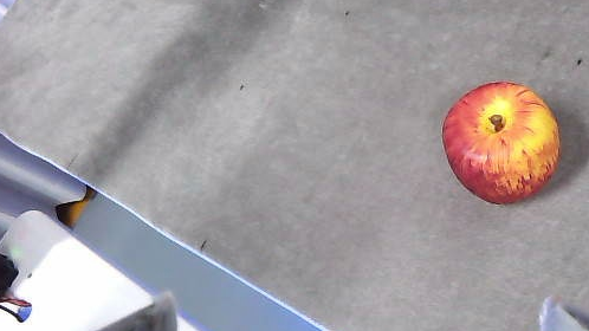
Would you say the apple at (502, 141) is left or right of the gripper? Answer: Right
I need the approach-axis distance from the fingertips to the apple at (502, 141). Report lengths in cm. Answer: 19 centimetres
